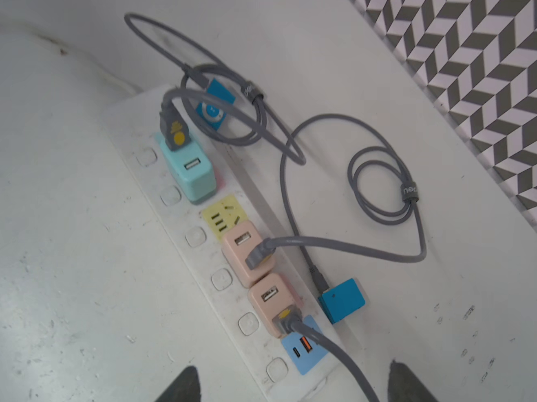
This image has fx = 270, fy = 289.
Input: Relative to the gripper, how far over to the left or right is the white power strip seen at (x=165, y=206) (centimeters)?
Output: Left: 10.6 cm
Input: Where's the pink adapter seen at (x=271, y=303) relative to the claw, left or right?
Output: Left
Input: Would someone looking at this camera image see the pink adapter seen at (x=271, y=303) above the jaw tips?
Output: Yes
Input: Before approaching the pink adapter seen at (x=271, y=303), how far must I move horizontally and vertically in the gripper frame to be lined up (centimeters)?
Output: Left: 1.1 cm, then down: 6.6 cm
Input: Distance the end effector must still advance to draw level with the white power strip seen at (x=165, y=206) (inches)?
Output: 6.4 in
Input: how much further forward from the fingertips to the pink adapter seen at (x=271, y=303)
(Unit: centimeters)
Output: 11.0 cm
